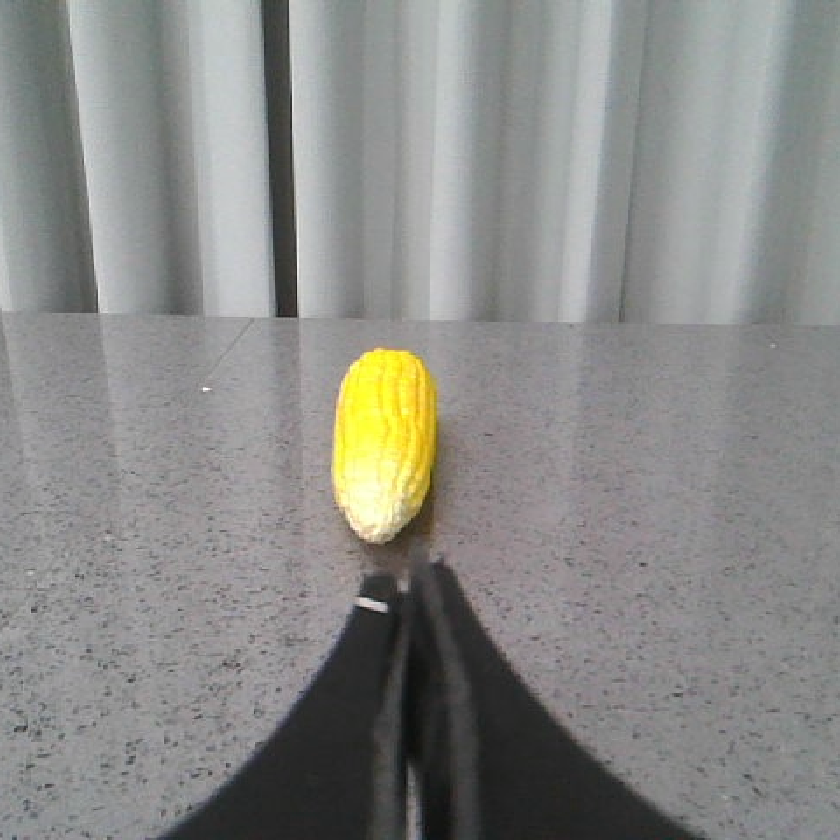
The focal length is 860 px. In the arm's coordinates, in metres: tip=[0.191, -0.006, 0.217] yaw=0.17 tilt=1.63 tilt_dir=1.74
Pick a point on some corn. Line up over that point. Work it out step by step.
Corn: at (385, 445)
Spot straight below the gripper: below the image
Offset right in the image ≈ -0.011 m
Offset up in the image ≈ 0.241 m
Image right, in the arm's axes = (cos(yaw), sin(yaw)) = (cos(0.17), sin(0.17)) = (0.986, 0.169)
Image up, in the arm's axes = (-sin(yaw), cos(yaw)) = (-0.169, 0.986)
Move = offset right * image right + offset up * image up = -0.011 * (0.986, 0.169) + 0.241 * (-0.169, 0.986) = (-0.052, 0.236) m
New position = tip + move = (0.191, -0.006) + (-0.052, 0.236) = (0.139, 0.230) m
Length of the move = sqrt((-0.052)^2 + 0.236^2) = 0.242 m
Lined up before the move (within 0.02 m)? 0.242 >= 0.02, so no
